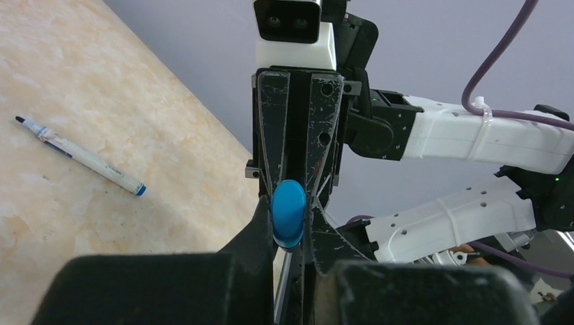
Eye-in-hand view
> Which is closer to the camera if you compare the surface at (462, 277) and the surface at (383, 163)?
The surface at (462, 277)
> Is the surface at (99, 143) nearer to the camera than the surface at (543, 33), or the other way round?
The surface at (99, 143)
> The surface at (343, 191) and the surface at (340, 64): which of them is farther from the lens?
The surface at (343, 191)
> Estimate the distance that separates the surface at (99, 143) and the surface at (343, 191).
53.9 cm
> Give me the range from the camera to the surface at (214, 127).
61.5 cm
